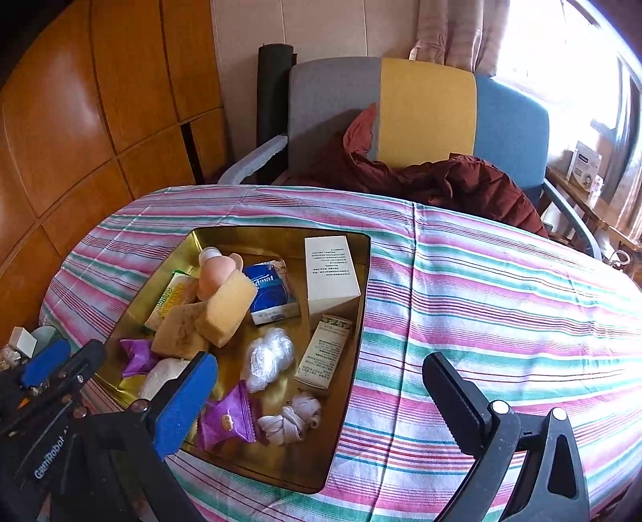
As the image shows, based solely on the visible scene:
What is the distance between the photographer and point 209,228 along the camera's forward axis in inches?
13.65

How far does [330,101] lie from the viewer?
78.3cm

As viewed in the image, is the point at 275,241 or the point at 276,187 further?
the point at 276,187

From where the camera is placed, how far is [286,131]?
37.76 inches

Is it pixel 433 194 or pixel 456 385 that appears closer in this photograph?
pixel 456 385

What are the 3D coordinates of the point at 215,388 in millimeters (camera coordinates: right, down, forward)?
(-107, 112, 220)

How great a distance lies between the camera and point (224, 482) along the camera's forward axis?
153 mm

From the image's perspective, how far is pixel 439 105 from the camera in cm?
65.9

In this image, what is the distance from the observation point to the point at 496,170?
1.534ft

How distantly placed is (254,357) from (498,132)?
1068 millimetres

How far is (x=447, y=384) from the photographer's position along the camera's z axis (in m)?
0.079

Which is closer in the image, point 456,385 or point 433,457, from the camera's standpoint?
point 456,385

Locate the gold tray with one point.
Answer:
(357, 257)

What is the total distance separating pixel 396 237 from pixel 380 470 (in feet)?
1.025

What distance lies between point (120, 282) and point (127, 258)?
0.076 meters

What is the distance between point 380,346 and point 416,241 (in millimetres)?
197

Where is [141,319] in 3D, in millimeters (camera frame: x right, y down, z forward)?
(-234, 52, 259)

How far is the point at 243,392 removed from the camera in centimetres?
19.2
